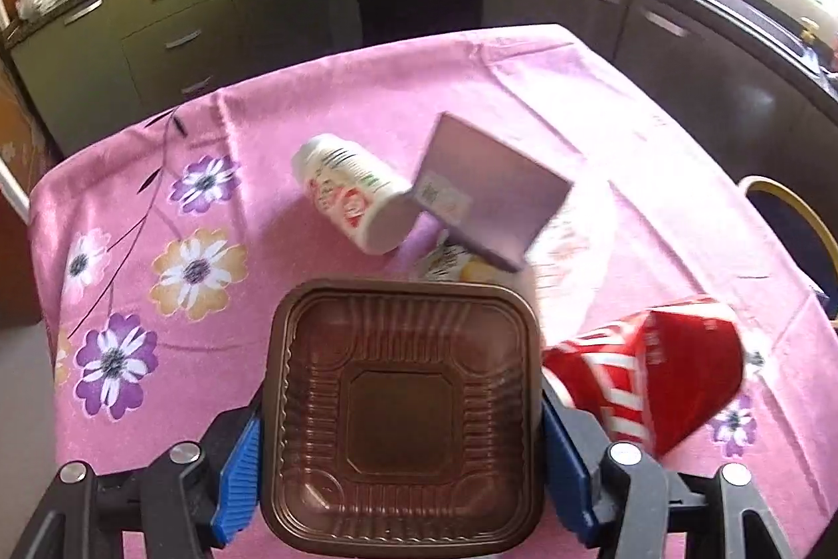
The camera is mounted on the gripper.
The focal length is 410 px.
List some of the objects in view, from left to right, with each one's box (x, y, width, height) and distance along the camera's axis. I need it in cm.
white plastic bottle: [292, 134, 129, 121]; 21.6 cm
red paper cup: [544, 297, 199, 160]; 15.1 cm

